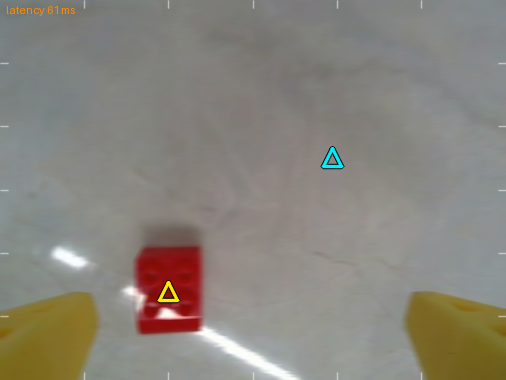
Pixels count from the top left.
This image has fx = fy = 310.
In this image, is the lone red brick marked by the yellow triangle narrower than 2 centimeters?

No.

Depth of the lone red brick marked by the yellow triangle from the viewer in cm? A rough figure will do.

15

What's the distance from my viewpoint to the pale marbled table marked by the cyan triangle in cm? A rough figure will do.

18

